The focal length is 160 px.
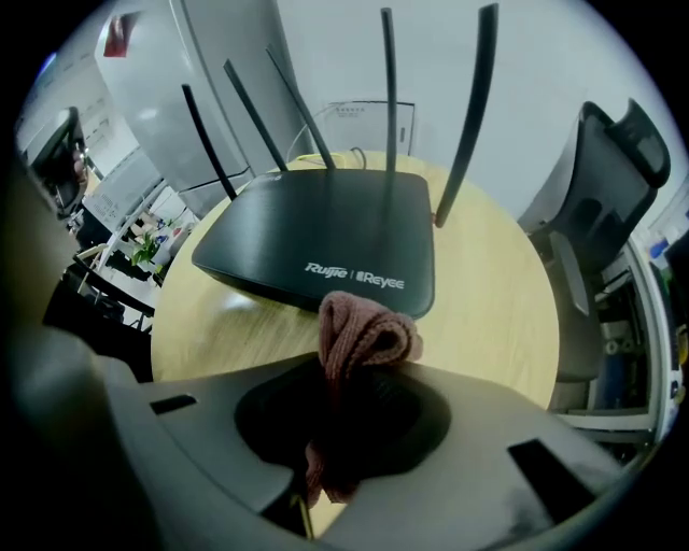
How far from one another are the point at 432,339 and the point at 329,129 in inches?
27.94

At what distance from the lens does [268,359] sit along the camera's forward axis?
5.05 inches

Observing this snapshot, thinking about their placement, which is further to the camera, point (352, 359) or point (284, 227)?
point (284, 227)

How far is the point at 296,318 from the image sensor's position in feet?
0.476

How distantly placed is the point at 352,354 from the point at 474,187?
32.1cm

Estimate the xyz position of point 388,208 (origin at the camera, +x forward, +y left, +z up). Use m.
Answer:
(0.141, -0.040, 0.059)

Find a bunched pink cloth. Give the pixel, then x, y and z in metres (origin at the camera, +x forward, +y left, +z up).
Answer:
(365, 333), at (0.089, -0.012, -0.035)

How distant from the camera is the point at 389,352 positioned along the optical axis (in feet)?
0.284

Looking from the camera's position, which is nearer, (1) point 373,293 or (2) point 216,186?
(1) point 373,293

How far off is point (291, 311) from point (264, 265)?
0.051 metres

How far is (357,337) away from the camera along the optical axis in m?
0.088

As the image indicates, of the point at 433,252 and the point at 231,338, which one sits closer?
the point at 433,252

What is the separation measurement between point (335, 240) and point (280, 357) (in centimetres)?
11.3

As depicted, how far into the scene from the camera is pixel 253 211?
6.58 inches

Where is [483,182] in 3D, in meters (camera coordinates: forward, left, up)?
(0.418, -0.484, 0.312)

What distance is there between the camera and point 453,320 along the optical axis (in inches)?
4.99

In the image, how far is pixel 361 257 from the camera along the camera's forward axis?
0.385 ft

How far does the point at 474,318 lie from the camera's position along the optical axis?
124mm
